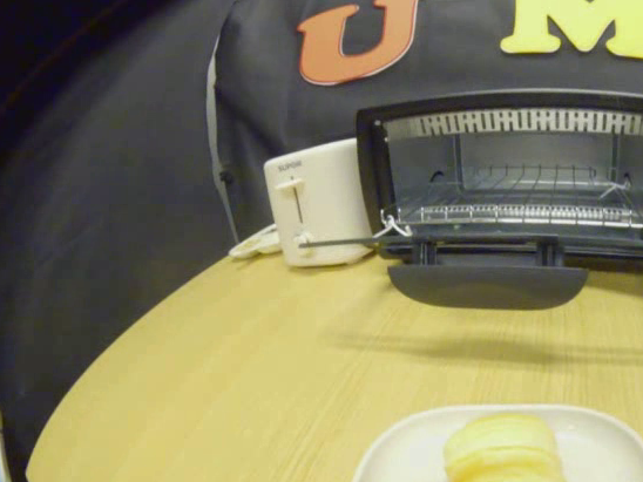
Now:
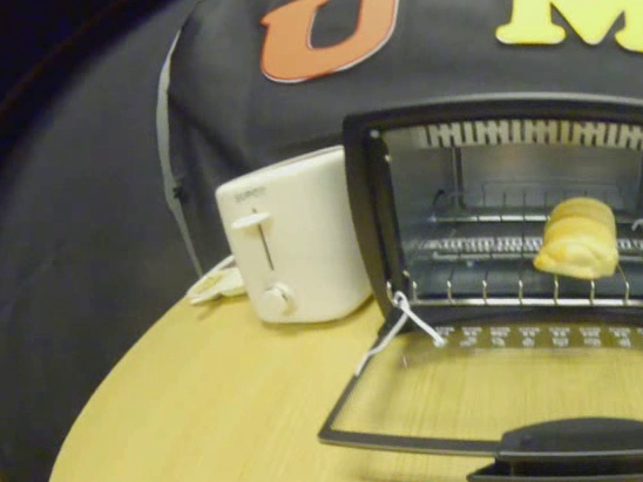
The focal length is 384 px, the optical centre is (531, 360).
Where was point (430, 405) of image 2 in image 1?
[399, 312]
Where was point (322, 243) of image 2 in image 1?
[340, 204]
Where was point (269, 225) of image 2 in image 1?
[302, 189]
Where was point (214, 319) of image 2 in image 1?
[250, 270]
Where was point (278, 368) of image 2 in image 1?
[297, 296]
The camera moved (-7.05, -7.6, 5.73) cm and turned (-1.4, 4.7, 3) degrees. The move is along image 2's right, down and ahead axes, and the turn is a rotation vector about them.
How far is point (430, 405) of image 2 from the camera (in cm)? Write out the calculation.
Match in image 1: (399, 312)
Lens distortion: too large to triangulate
Estimated depth ≈ 22.7 cm
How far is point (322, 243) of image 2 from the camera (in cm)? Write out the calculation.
Match in image 1: (340, 204)
Lens distortion: too large to triangulate
Estimated depth ≈ 24.2 cm
